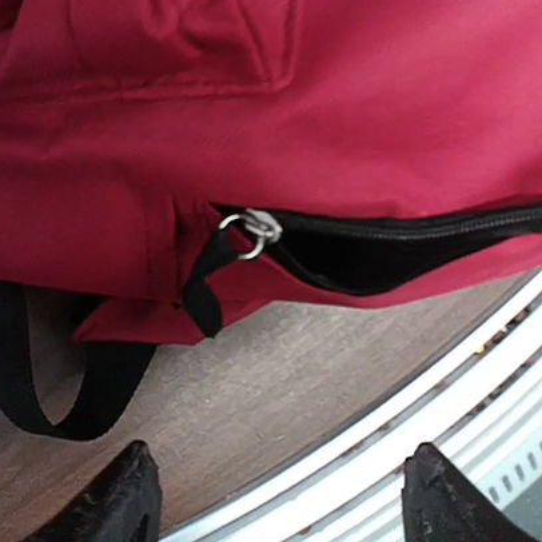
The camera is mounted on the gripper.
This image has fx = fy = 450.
Calculate the tool-frame translation, excluding approach, that aligns the gripper with the main zip seen at (426, 242).
(A) right by 1.6 inches, up by 1.3 inches (B) right by 1.6 inches, down by 1.3 inches (C) left by 1.6 inches, down by 1.3 inches (D) left by 1.6 inches, up by 1.3 inches
=> (A) right by 1.6 inches, up by 1.3 inches
Say the depth of the main zip seen at (426, 242).
(A) 12.8 inches (B) 20.7 inches (C) 8.0 inches (D) 4.9 inches
=> (D) 4.9 inches
how far left or right do the fingers have to go to be in line with the metal rail seen at (533, 369)
(A) left by 5.9 inches (B) right by 5.9 inches
=> (B) right by 5.9 inches
What distance along the pointing axis separates the jaws from the metal rail seen at (533, 369)?
(A) 3.3 inches (B) 4.6 inches (C) 2.3 inches (D) 6.5 inches
=> (B) 4.6 inches
